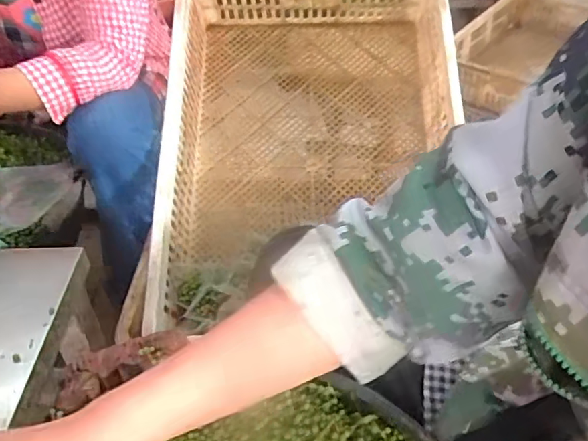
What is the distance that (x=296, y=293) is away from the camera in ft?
1.08

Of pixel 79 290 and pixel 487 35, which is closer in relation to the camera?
pixel 79 290

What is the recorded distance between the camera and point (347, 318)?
0.33 metres

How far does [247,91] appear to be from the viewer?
3.306 ft

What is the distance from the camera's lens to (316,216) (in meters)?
0.92

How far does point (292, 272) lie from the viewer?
1.106ft

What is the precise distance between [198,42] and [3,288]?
24.32 inches

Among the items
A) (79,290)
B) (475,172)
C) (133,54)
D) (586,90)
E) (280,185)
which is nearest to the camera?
(586,90)

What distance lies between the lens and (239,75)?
1026 millimetres

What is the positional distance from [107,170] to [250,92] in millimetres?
333

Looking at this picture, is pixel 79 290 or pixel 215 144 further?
pixel 215 144

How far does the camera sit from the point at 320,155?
950mm

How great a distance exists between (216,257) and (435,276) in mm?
617

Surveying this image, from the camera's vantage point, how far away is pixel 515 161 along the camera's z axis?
26.2 cm

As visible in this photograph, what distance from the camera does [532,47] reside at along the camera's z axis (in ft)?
5.91

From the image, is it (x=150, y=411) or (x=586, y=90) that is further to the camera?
(x=150, y=411)

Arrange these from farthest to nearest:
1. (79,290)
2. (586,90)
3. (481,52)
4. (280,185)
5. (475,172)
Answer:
(481,52)
(280,185)
(79,290)
(475,172)
(586,90)

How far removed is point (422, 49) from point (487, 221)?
80.8 centimetres

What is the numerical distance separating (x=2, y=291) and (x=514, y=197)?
0.48 m

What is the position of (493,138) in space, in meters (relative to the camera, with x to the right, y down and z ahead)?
(0.103, -0.042, 0.270)

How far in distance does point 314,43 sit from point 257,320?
2.683ft

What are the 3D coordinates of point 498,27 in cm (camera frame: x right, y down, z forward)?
(69.8, -65.8, 177.0)

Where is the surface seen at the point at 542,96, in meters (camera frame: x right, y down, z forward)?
(0.122, -0.061, 0.256)
